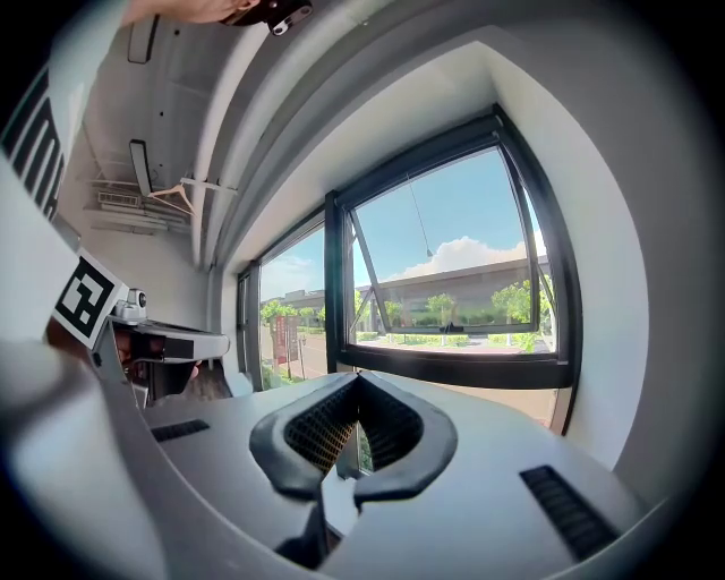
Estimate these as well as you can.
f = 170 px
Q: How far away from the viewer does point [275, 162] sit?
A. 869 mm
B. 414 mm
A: A.
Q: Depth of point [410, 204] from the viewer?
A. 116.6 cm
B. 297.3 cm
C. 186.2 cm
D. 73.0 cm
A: D.
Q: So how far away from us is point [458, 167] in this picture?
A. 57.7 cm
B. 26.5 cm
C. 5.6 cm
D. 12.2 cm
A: A.
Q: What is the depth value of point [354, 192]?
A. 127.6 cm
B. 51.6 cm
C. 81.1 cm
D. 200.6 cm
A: C.
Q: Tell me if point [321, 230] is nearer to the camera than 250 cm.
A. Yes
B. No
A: A.
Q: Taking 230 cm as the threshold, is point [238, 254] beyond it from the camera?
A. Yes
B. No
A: B.
